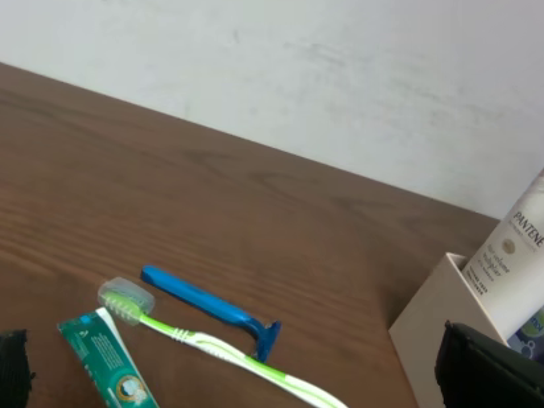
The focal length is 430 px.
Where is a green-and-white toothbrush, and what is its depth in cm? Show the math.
Location: (120, 304)
Opposite edges: (100, 294), (346, 406)
Size in the image = √((346 − 100)² + (406 − 294)²) = 270 px
True size ≈ 18.2 cm
Depth = focal length × true size / size in the image = 430 × 18.2 / 270 = 29.0 cm
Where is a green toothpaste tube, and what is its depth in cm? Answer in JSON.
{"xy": [91, 333], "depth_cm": 27.2}
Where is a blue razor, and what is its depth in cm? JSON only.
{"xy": [156, 276], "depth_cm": 32.9}
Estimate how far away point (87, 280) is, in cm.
31.9
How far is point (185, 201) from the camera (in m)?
0.445
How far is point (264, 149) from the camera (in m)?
0.612
